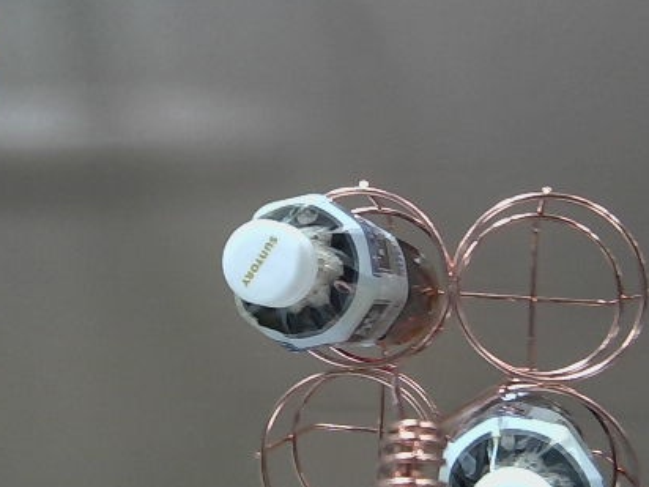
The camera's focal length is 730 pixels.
Q: Could you estimate how far the surface at (126, 312) is from the camera in cm?
A: The distance from the camera to the surface at (126, 312) is 60.3 cm.
Q: Can you measure the surface at (114, 196) to the surface at (501, 215) in cm?
A: The segment joining the surface at (114, 196) and the surface at (501, 215) has a length of 31.8 cm.
Q: Compute the depth of the surface at (490, 323) in camera coordinates. Report lengths in cm.
A: In camera coordinates, the surface at (490, 323) has a depth of 55.8 cm.
Q: Could you estimate how far the surface at (648, 215) is from the camera in cm?
A: In this image, the depth of the surface at (648, 215) is roughly 55.1 cm.
Q: Say how far the surface at (648, 402) is from the surface at (648, 215). Report lengths in cm.
A: The vector from the surface at (648, 402) to the surface at (648, 215) has a length of 14.0 cm.
Q: closer to camera: the surface at (648, 402) or the surface at (114, 196)?
A: Depth-wise, of the surface at (648, 402) and the surface at (114, 196), the nearer is the surface at (648, 402).
Q: Report the depth value at the surface at (501, 215). Report lengths in cm.
A: By my estimate, the surface at (501, 215) is 56.8 cm from the camera.
